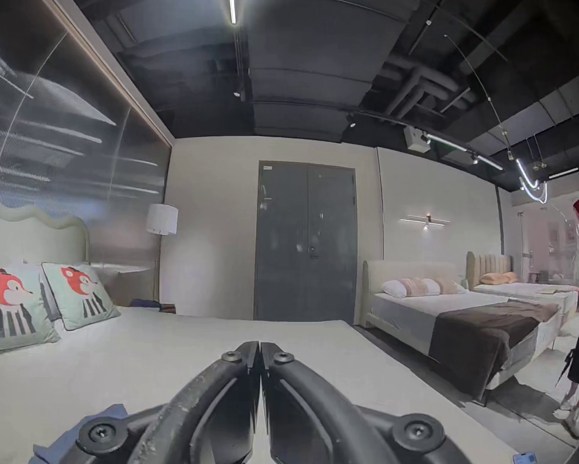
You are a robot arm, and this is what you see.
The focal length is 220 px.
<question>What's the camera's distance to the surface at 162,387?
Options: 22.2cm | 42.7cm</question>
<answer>42.7cm</answer>
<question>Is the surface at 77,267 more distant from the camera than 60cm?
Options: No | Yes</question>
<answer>Yes</answer>
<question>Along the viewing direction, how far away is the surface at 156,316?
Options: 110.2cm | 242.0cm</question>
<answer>110.2cm</answer>
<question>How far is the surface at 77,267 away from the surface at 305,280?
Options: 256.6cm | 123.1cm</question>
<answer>256.6cm</answer>
